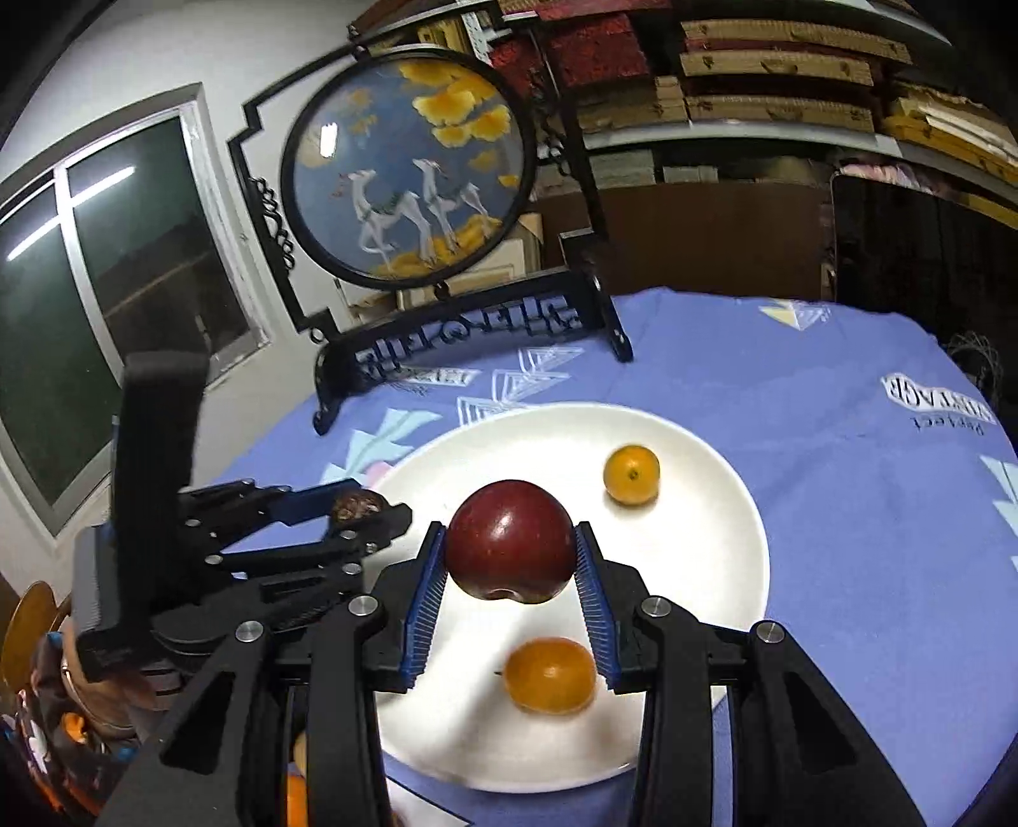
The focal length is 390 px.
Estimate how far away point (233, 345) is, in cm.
110.3
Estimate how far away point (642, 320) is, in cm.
46.5
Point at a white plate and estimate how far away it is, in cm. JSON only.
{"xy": [698, 546], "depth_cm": 19.2}
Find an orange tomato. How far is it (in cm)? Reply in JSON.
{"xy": [549, 676], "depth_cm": 13.3}
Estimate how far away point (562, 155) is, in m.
0.34
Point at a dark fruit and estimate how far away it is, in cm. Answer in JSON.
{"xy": [510, 544], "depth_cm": 9.9}
